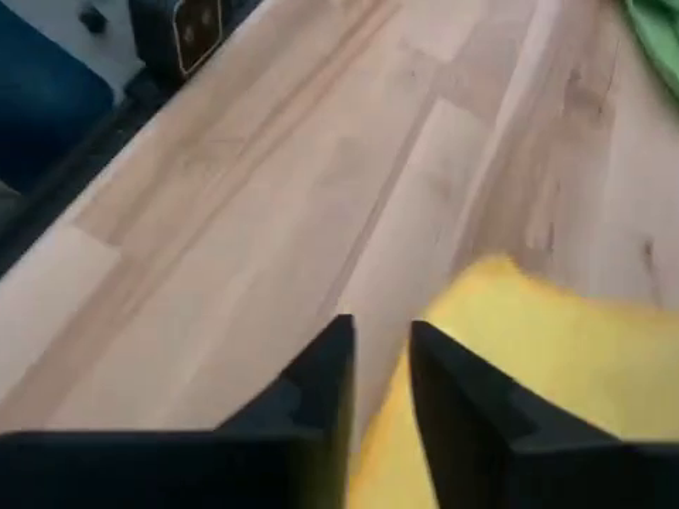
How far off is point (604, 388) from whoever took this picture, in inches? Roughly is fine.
It's about 10 in away.

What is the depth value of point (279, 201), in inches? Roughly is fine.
10 in or so.

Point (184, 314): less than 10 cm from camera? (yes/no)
No

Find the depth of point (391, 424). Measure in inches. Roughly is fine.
It's about 8 in away.

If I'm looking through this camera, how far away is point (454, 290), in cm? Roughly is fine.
25 cm or so.

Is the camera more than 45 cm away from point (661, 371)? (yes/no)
No

